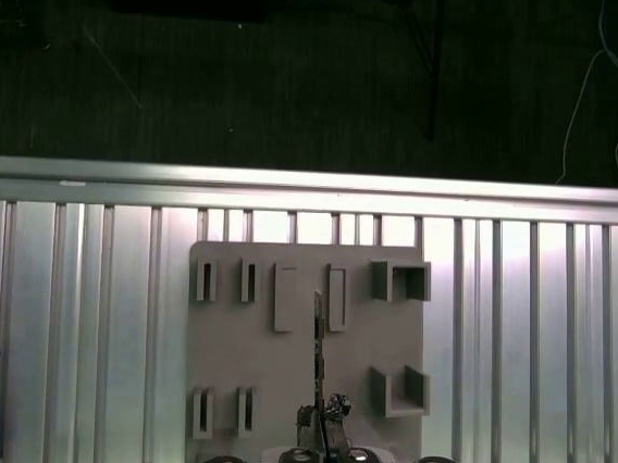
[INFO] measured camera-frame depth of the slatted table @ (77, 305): 13.7 in
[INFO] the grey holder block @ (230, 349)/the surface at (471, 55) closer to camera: the grey holder block @ (230, 349)
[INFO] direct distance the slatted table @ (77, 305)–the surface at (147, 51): 38.9 in
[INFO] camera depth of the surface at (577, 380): 16.4 in
